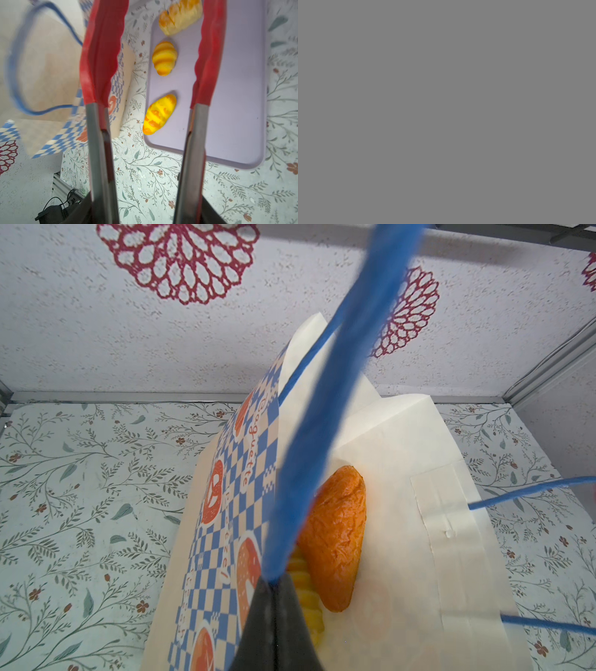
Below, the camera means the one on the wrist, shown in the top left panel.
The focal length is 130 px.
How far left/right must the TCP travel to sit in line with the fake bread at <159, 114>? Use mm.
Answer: 42 mm to the right.
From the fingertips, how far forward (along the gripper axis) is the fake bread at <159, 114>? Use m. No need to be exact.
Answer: 0.22 m.
